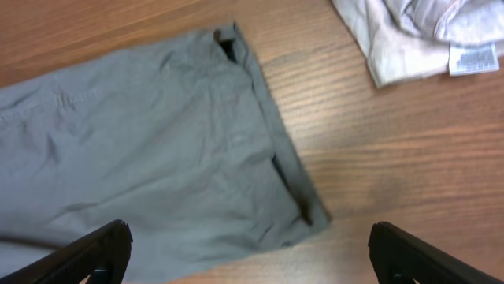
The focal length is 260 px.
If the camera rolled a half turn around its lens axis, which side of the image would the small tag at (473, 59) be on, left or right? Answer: left
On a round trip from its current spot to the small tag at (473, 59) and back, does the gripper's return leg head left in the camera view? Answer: yes
